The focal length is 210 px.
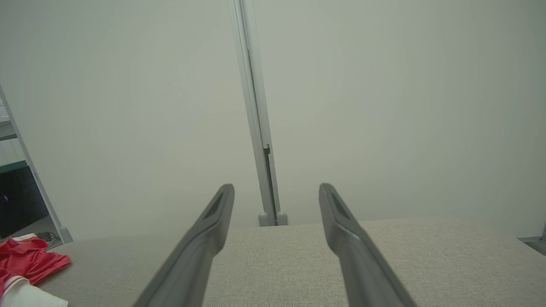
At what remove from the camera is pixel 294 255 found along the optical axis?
1.173 ft

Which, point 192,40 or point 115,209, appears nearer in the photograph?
point 192,40

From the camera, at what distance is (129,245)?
0.471m

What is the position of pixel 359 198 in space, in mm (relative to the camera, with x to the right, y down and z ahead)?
(299, 96, 734)

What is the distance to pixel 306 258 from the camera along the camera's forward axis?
0.347 meters

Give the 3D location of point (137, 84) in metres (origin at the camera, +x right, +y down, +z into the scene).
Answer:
(-0.457, -0.292, 0.701)

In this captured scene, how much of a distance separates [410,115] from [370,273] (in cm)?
71.5

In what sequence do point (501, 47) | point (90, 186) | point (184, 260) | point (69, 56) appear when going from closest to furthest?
point (184, 260) → point (501, 47) → point (69, 56) → point (90, 186)

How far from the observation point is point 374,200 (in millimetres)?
730

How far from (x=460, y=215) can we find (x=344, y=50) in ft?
2.208

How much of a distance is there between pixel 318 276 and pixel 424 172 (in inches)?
23.13

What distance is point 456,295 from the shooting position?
25.0 cm

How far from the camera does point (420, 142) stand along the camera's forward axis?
2.140 feet

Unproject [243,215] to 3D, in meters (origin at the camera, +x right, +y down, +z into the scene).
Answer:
(-0.116, 0.176, 0.815)

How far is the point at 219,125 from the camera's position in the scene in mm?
714

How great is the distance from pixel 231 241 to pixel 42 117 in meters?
0.947

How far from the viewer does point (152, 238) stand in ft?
1.608

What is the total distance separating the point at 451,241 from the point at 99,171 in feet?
3.637

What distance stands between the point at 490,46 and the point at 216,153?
87.0cm

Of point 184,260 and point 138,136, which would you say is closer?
point 184,260

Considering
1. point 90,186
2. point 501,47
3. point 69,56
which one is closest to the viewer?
point 501,47

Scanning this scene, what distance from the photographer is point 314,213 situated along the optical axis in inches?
30.48
